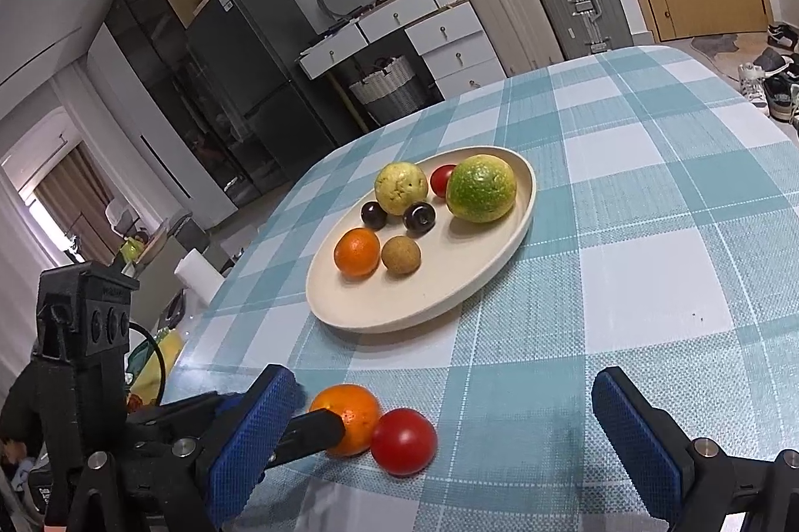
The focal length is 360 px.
The brown round fruit located at (399, 253) has a width of 2.8 centimeters.
In the real scene, the brown round fruit located at (399, 253) and the tomato located at (403, 438) are separated by 13.6 centimeters, point to point.
Comparing the plate with the tomato located at (403, 438), the object at greater depth is the plate.
From the camera's viewpoint, the farther of the brown round fruit located at (399, 253) and the big yellow-green fruit located at (399, 181) is the big yellow-green fruit.
